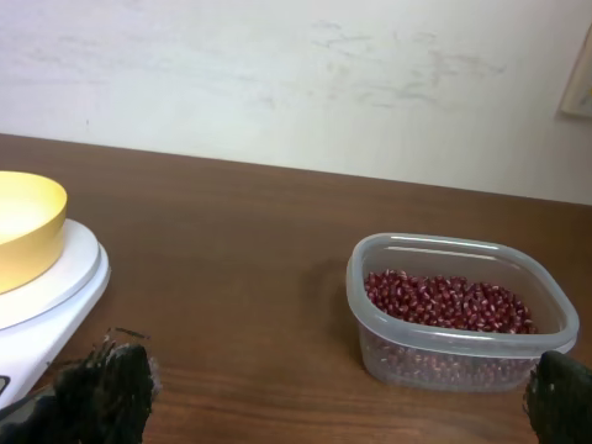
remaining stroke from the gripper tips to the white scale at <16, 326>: 0.139 metres
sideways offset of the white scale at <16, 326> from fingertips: Left: 0.222 metres
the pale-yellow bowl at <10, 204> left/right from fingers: Left: 0.274 metres
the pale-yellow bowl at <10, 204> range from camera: 0.322 metres
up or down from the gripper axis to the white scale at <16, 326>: Down
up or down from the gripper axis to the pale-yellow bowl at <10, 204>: Down
